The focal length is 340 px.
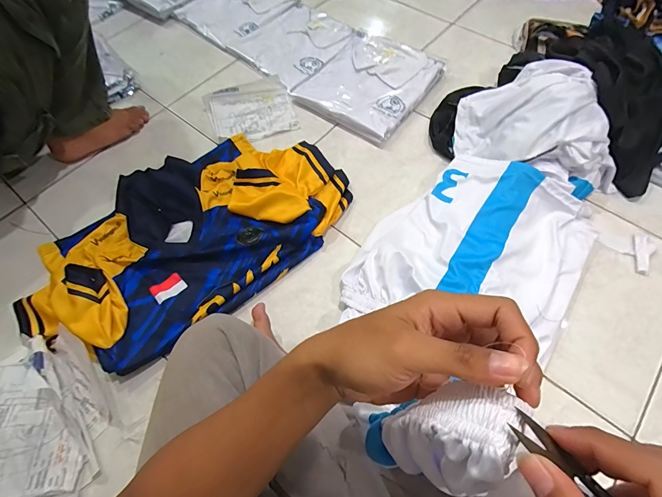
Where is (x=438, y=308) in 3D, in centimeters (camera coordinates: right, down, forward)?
(6.8, 3.8, 21.8)

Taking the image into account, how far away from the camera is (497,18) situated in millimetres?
1015

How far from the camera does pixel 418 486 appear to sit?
42.0cm

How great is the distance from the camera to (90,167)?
2.545 ft

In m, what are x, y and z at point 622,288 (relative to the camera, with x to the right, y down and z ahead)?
(0.551, 0.076, 0.648)

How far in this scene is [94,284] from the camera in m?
0.59

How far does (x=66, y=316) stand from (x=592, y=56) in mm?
1112

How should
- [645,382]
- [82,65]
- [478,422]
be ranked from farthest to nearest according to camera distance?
[82,65], [645,382], [478,422]

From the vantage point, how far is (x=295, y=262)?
0.68 m

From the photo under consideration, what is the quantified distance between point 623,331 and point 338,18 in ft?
3.34

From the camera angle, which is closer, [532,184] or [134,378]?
[134,378]

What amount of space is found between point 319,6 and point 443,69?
0.44m

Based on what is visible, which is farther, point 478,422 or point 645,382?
point 645,382

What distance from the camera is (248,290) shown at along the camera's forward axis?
637 millimetres

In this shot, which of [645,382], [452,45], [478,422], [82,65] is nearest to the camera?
[478,422]

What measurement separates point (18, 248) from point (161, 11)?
0.71 metres

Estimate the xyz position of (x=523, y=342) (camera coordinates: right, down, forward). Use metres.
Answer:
(0.108, 0.053, 0.193)

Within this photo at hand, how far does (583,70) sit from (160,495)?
95.7cm

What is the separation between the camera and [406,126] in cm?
83.6

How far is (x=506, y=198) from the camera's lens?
672 mm

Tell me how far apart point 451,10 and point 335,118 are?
1.863ft

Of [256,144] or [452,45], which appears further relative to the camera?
[452,45]

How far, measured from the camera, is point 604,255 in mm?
678
